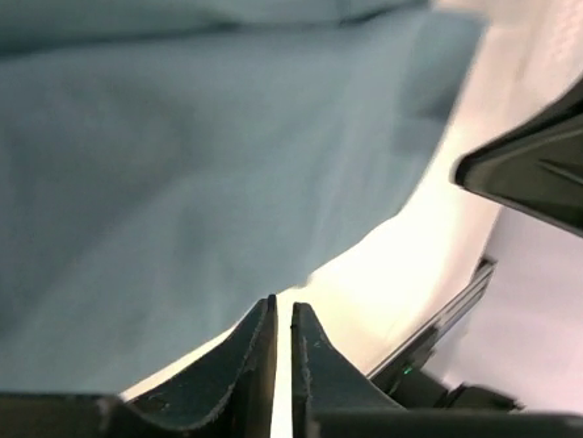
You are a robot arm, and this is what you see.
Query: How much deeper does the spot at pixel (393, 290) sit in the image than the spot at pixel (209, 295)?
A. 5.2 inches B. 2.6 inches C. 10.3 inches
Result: C. 10.3 inches
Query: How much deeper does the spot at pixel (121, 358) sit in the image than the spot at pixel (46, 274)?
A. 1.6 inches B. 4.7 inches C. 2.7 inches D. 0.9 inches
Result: A. 1.6 inches
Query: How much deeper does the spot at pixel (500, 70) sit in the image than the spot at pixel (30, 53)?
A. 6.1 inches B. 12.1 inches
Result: B. 12.1 inches
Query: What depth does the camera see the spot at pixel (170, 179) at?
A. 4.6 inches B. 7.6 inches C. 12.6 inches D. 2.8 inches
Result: B. 7.6 inches
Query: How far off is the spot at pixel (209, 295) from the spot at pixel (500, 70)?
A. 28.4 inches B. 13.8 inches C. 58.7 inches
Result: B. 13.8 inches
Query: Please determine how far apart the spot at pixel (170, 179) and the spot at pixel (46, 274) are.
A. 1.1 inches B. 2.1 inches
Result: B. 2.1 inches
